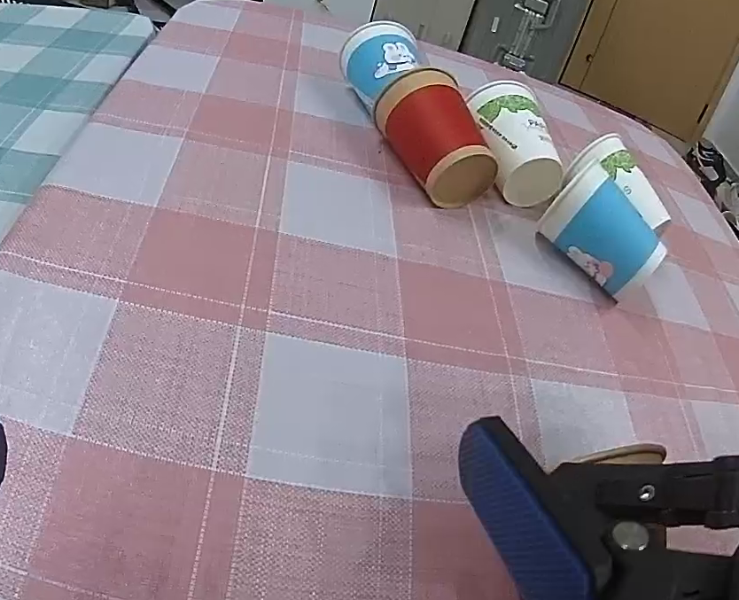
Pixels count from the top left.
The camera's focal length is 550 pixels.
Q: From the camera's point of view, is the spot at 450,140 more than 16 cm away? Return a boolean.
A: true
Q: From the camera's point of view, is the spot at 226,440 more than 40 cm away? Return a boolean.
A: false
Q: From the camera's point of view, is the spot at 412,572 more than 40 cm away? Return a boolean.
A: false
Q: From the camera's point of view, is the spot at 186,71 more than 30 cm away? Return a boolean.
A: true
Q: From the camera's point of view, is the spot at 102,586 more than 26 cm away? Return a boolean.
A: false
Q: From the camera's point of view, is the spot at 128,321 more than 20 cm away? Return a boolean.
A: true
